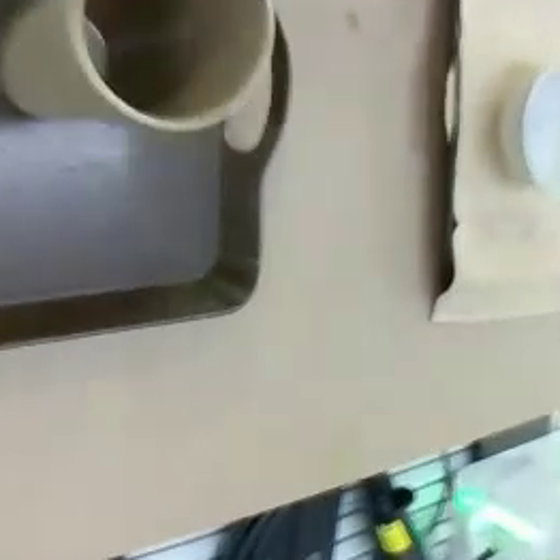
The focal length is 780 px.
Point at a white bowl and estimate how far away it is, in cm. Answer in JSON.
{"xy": [550, 120], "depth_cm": 65.1}
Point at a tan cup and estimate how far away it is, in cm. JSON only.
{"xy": [154, 33], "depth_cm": 37.3}
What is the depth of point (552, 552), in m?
0.903
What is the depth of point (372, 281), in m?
0.594
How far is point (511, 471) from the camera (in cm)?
98.2
